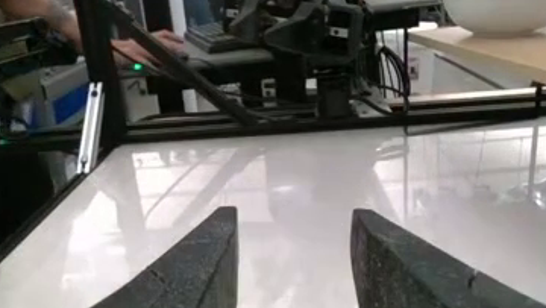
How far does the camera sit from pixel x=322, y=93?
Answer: 78.4 centimeters
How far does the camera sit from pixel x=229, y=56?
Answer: 102.7 centimeters
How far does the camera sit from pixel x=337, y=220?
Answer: 51.7 centimeters
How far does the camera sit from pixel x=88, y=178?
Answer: 68.0 centimeters
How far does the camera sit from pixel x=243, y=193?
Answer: 59.3 centimeters
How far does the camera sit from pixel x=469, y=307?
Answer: 6.4 centimeters
